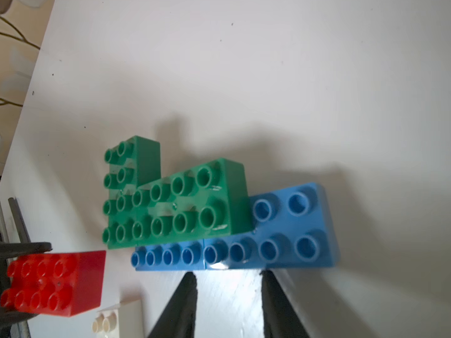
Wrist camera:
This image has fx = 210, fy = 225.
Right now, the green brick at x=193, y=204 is 0.04 metres from the gripper tips.
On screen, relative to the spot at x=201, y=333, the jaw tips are higher.
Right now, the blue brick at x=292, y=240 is 0.04 metres from the gripper tips.
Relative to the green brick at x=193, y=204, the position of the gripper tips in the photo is lower.
